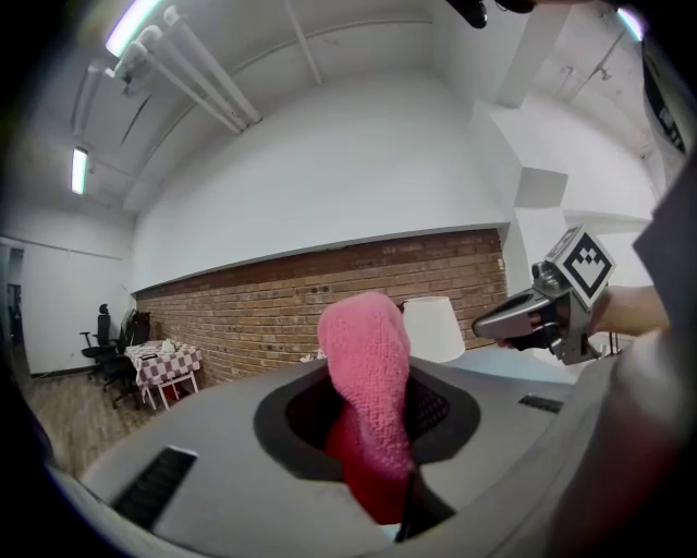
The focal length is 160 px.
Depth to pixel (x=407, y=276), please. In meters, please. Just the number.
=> 0.849
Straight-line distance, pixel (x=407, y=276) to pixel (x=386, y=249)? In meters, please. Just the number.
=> 0.188
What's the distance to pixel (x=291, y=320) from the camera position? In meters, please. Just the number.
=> 0.947
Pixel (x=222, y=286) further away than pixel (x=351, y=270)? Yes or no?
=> yes
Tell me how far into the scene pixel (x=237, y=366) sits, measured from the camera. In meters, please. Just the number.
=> 1.005
